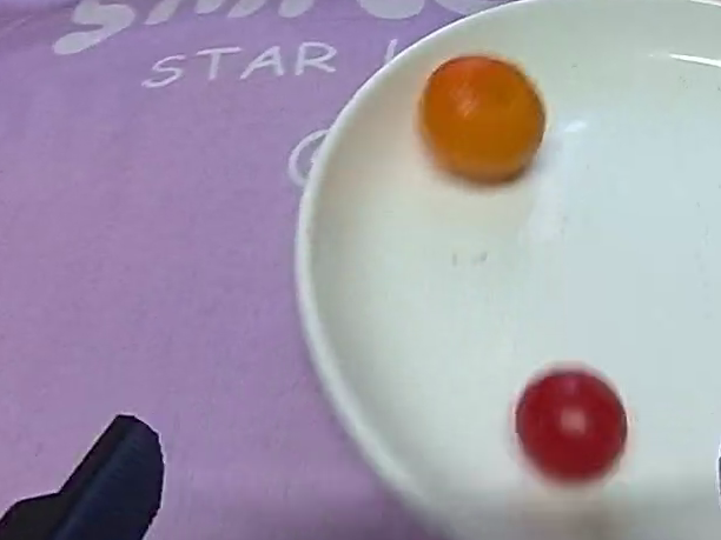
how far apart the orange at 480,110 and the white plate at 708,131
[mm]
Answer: approx. 100 millimetres
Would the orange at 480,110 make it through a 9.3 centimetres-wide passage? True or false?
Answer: true
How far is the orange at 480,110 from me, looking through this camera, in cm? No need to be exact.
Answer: approx. 23 centimetres
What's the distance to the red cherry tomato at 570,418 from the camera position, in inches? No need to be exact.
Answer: approx. 7 inches
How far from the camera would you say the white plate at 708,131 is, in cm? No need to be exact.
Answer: approx. 27 centimetres
